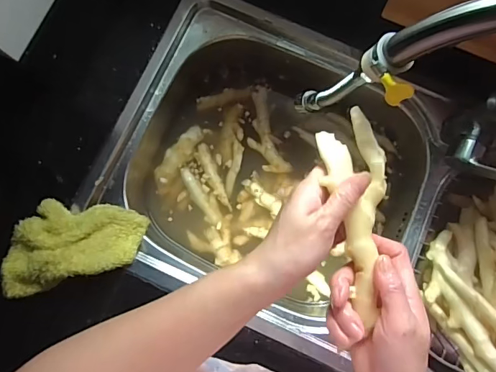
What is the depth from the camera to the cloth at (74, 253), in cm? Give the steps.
Opposite edges: (0, 266), (148, 219)
True size across the line of sight ≈ 19.8 cm
Apparent size = √((148 − 0)² + (266 − 219)²) = 155 px
Focal length ≈ 430 px
Distance from the camera = focal length × true size / apparent size = 430 × 19.8 / 155 = 54.9 cm
